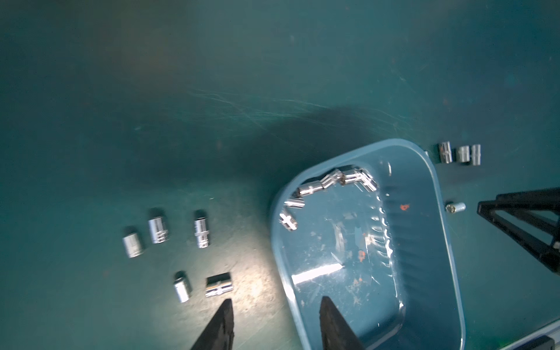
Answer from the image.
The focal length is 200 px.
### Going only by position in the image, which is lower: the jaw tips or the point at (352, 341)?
The point at (352, 341).

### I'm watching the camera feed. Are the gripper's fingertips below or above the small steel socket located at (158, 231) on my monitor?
Below.

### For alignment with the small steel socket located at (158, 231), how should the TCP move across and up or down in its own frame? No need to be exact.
Left by 11 cm / down by 3 cm.

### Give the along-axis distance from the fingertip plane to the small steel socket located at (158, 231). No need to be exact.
Approximately 7 cm.

